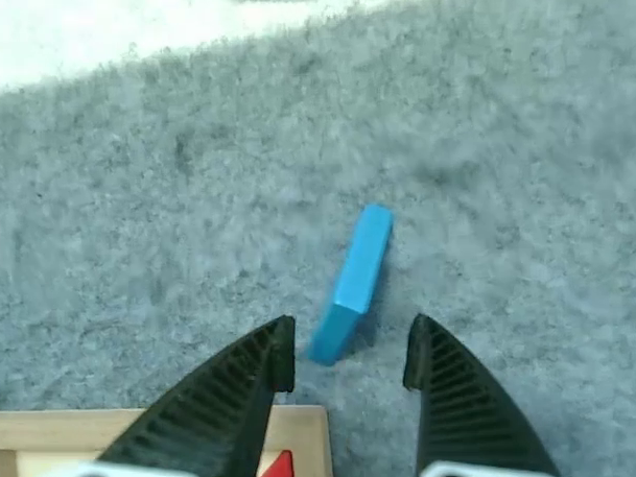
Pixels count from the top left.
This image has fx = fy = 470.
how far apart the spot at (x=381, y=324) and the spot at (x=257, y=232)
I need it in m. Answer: about 0.045 metres
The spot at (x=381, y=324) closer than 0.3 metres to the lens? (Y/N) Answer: Y
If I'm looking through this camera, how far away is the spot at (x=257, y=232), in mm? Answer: about 140 millimetres
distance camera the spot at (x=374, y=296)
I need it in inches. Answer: about 5.2 inches
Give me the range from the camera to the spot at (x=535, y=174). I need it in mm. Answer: about 122 millimetres
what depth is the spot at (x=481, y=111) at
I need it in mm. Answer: about 125 millimetres
